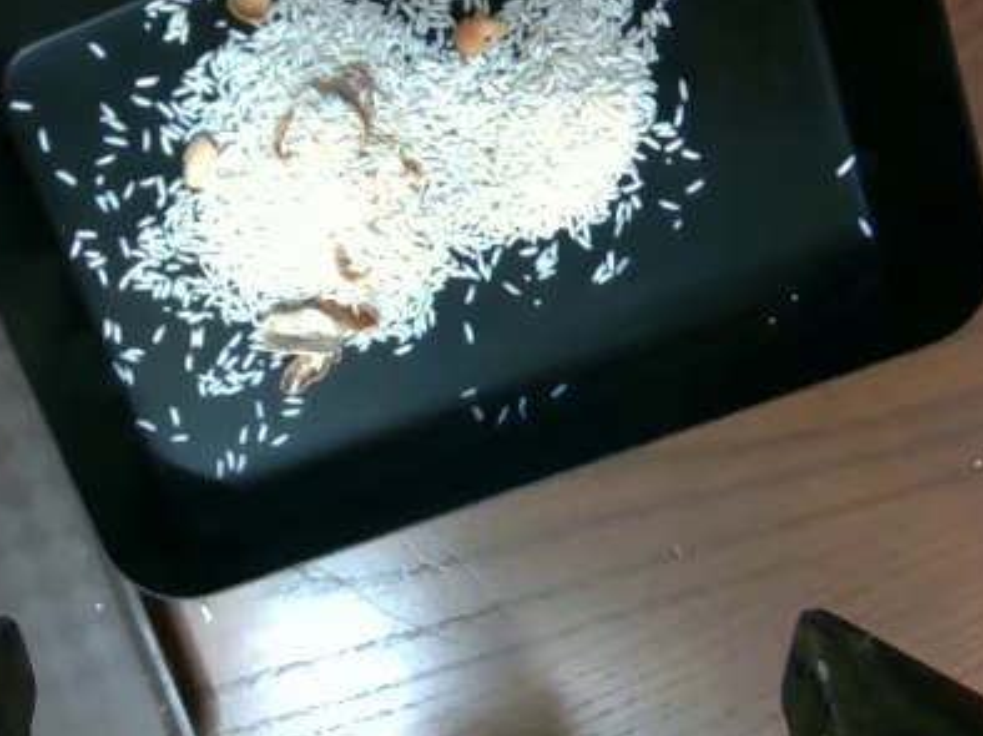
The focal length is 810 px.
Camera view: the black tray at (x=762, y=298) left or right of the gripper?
Right!
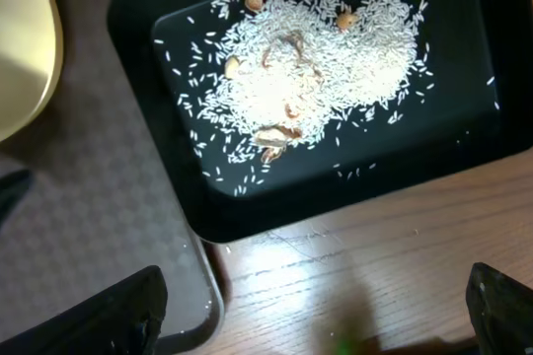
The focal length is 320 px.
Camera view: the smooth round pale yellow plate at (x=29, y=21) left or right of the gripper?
Left!
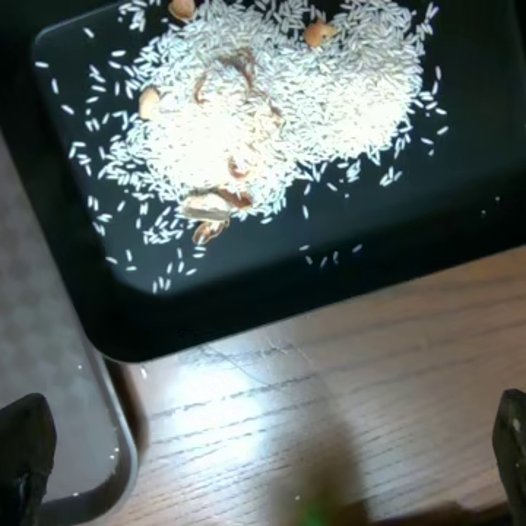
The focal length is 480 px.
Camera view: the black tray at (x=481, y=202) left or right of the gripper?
Right!
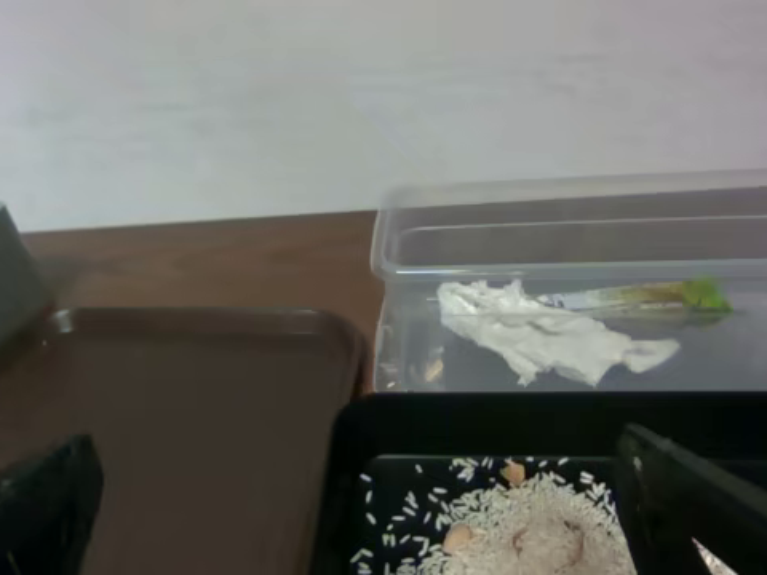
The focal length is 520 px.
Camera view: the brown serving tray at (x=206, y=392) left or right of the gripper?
Left!
